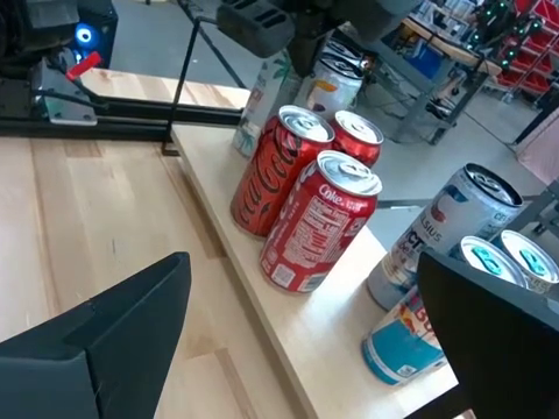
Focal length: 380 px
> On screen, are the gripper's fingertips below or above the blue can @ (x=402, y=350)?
above
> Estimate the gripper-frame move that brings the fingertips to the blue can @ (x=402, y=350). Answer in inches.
3.4 in to the right, 6.0 in down and 5.5 in forward
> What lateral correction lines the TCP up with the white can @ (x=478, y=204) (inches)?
5.8 in to the right
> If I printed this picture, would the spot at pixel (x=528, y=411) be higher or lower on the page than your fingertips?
lower
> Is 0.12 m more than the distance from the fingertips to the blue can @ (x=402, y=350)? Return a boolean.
false
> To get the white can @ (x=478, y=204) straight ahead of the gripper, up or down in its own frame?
down
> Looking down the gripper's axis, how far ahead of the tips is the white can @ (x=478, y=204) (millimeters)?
about 183 mm
